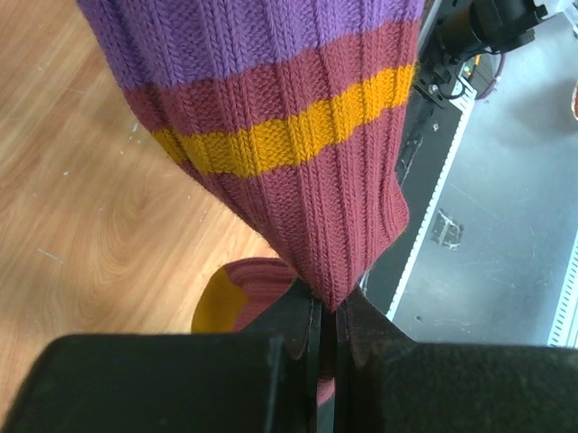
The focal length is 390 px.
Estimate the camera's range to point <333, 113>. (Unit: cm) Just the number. 7.3
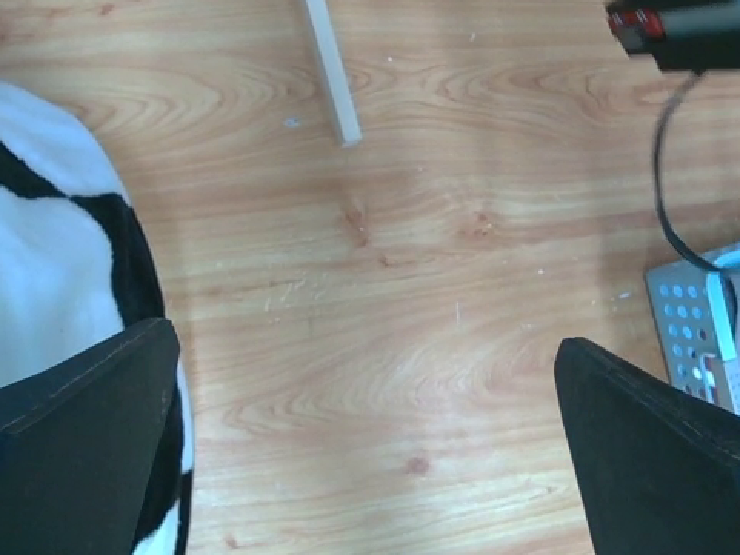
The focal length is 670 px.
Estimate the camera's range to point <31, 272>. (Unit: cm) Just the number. 17.8
